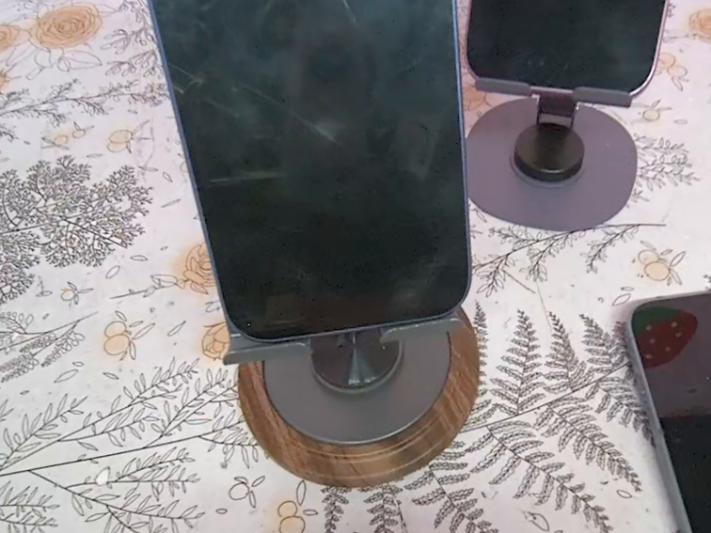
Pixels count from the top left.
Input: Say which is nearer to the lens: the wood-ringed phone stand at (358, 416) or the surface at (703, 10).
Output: the wood-ringed phone stand at (358, 416)
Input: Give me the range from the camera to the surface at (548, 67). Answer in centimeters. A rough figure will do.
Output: 24cm
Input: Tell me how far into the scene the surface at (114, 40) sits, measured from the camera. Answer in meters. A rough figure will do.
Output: 0.41m
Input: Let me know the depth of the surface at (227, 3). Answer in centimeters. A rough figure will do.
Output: 17cm
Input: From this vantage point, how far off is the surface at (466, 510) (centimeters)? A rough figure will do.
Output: 21cm
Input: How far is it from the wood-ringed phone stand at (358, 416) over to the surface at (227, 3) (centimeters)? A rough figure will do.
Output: 13cm
